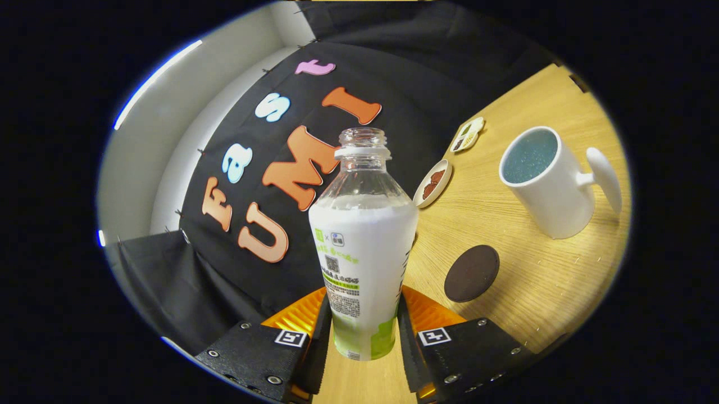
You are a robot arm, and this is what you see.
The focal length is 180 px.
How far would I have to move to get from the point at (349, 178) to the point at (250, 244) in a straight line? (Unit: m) approximately 0.917 meters
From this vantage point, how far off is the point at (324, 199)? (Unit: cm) approximately 8.9 centimeters
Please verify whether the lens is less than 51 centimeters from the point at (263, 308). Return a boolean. false
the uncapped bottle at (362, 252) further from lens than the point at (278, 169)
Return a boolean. false
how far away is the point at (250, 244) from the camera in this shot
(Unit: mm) approximately 783 millimeters
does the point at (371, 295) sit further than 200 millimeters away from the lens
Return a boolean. false
